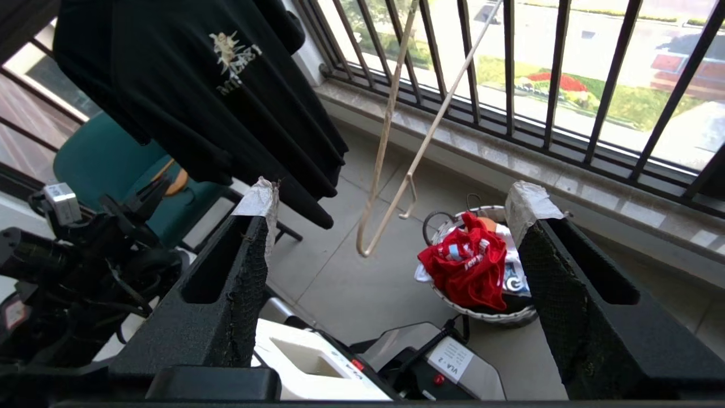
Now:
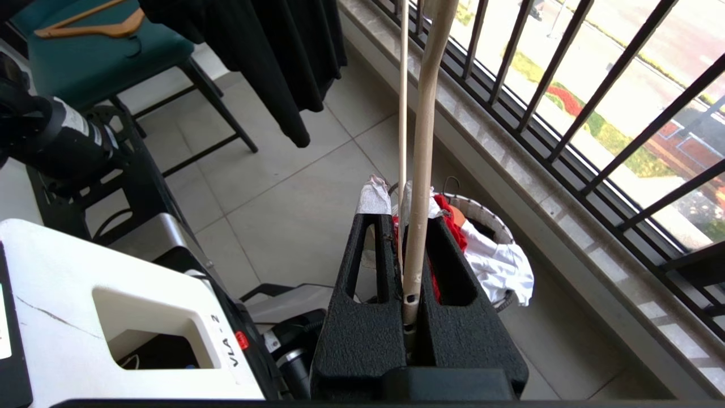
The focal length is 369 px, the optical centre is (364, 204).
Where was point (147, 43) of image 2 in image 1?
[197, 189]
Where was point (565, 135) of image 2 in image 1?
[547, 121]
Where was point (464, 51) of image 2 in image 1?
[437, 90]
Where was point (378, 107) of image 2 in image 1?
[387, 162]
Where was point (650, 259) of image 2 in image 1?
[672, 193]
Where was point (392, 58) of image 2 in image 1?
[381, 119]
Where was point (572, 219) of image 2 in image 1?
[589, 186]
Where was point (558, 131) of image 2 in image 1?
[540, 120]
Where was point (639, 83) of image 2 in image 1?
[578, 63]
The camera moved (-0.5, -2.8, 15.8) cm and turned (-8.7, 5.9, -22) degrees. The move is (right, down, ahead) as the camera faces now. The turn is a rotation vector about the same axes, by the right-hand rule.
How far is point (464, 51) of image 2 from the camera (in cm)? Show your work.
Match in image 1: (437, 90)
Lens distortion: small
Without the rotation = (437, 90) rotated by (8.7, -5.9, 22) degrees = (451, 60)
Parallax in x = 451 - 464 = -13 px
Pixels from centre = 451 - 364 = 87 px
Depth = (focal length · move right - pixels from centre · move ahead) / parallax = (369 · (-0.5) - 87 · 15.8) / (-13) = (-184.5 - 1374.6) / (-13) = -1559.1 / (-13) = 119.9 cm
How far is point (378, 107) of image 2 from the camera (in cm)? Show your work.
Match in image 1: (387, 162)
Lens distortion: small
Without the rotation = (387, 162) rotated by (8.7, -5.9, 22) degrees = (375, 110)
Parallax in x = 375 - 378 = -3 px, too small to triangulate
Depth ≈ 156.0 cm
